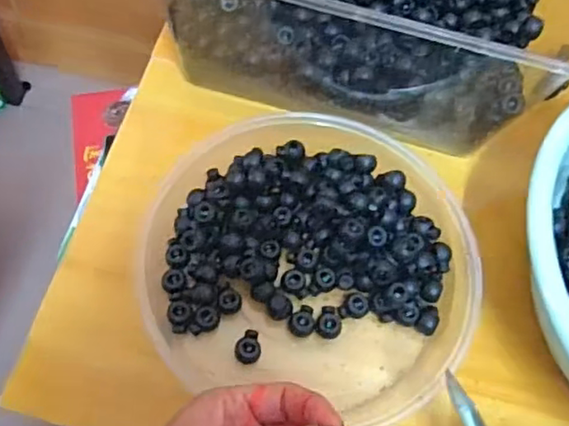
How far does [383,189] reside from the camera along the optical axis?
0.456 meters

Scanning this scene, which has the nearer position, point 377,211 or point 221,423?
point 221,423

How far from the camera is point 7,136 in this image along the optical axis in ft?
3.532

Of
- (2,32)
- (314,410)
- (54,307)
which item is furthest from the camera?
(2,32)

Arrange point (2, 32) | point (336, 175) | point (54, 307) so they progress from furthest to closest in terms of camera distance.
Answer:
point (2, 32) → point (336, 175) → point (54, 307)

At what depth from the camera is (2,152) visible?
107.4cm

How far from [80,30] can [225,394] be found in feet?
3.133

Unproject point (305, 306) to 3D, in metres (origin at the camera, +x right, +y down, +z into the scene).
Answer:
(0.015, 0.066, 0.430)

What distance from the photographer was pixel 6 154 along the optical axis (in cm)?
107.7

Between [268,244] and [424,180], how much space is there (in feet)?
0.407

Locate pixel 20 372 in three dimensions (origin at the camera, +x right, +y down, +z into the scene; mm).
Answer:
(-172, 104, 389)

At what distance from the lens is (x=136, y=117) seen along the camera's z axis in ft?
1.643

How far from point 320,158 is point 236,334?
14.7cm

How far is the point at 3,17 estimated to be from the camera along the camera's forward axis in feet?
3.237

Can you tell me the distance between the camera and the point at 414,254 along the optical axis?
431 millimetres

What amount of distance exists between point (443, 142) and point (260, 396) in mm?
288

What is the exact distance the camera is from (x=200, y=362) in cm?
41.6

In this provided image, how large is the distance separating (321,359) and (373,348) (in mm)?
38

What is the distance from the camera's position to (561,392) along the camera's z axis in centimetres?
42.4

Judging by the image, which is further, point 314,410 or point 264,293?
point 264,293

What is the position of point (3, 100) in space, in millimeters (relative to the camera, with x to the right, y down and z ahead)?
(-500, -200, 1062)

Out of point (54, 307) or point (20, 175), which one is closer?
point (54, 307)

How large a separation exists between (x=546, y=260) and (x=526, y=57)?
122mm
